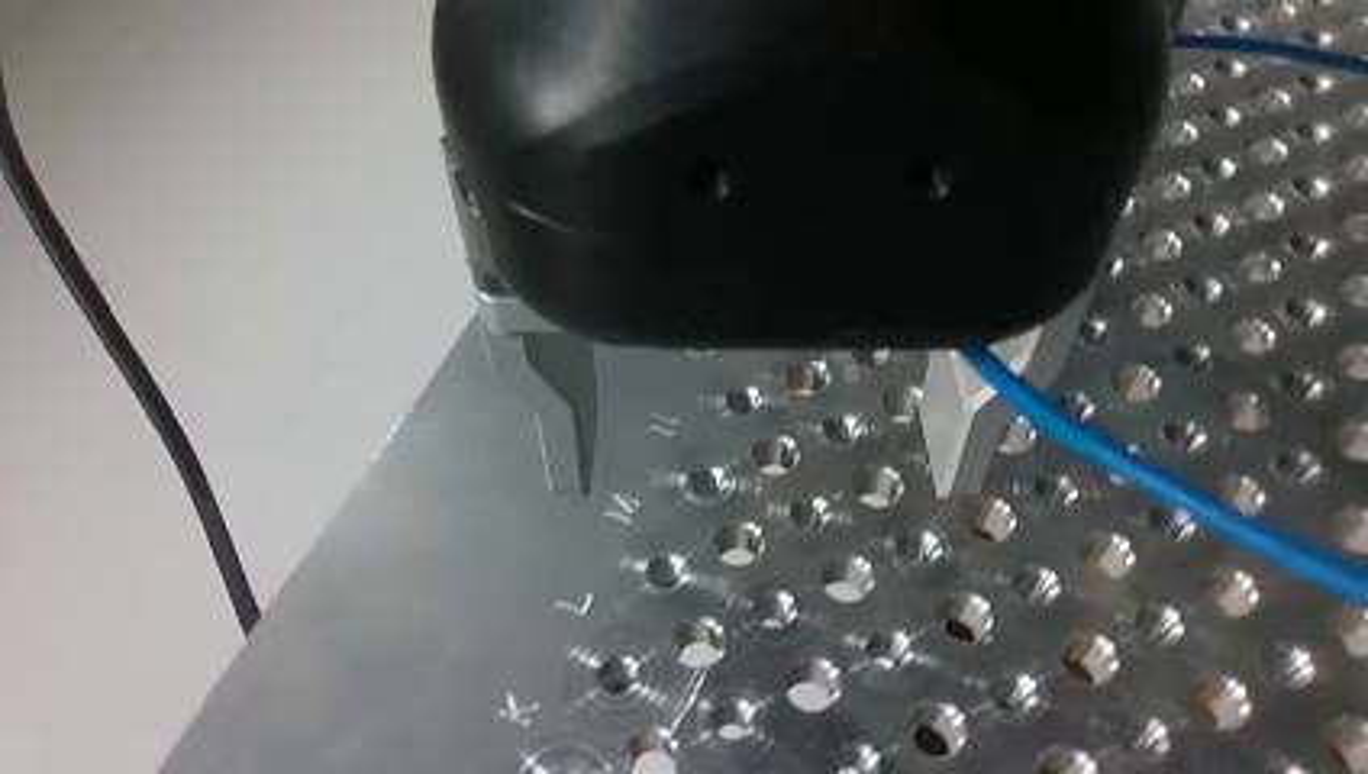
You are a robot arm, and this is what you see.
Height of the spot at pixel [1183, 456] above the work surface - 0.0 in
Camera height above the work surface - 6.1 in
